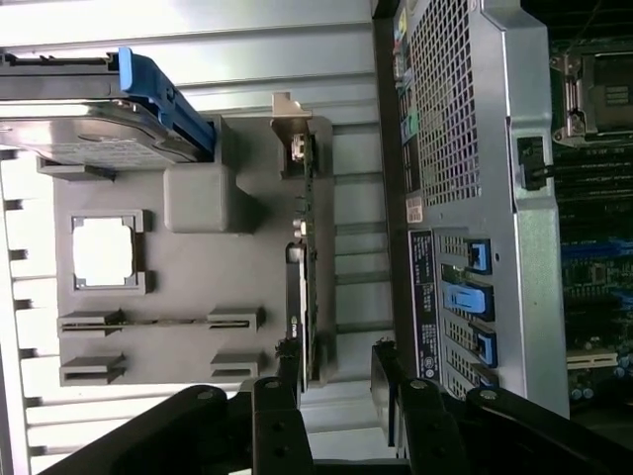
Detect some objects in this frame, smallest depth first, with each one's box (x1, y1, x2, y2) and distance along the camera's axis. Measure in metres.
1. silver computer case: [407, 0, 569, 416]; 0.158 m
2. hard drive: [0, 48, 216, 170]; 0.162 m
3. CPU processor: [70, 211, 151, 296]; 0.287 m

